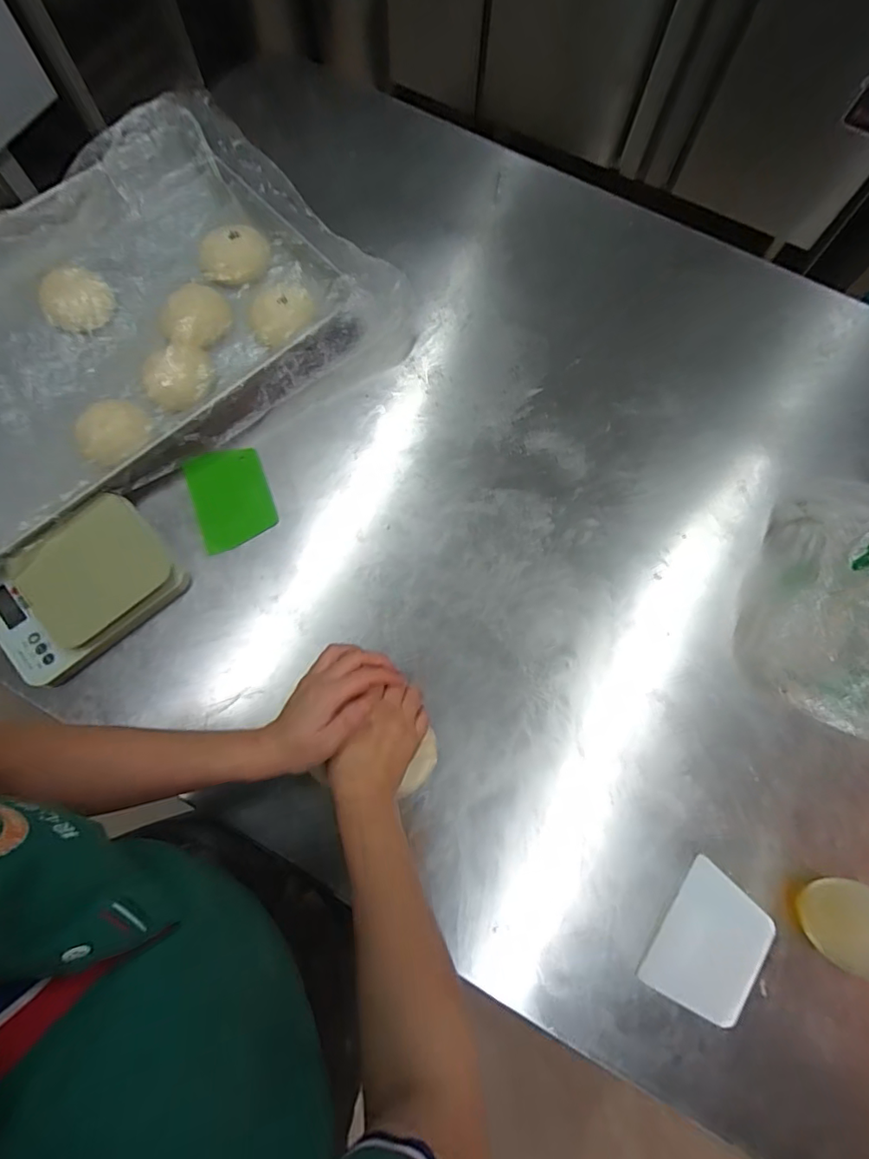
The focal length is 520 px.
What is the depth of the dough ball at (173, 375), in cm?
64.9
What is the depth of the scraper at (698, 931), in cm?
51.9
